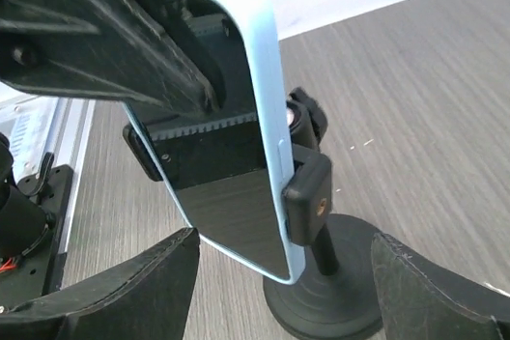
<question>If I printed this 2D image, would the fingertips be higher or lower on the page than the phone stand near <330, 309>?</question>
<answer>higher</answer>
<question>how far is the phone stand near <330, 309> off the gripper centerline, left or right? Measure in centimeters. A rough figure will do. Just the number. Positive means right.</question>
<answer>3</answer>
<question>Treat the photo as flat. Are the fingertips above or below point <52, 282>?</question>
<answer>above</answer>
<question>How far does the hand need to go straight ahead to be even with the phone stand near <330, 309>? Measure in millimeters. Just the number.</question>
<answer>35</answer>
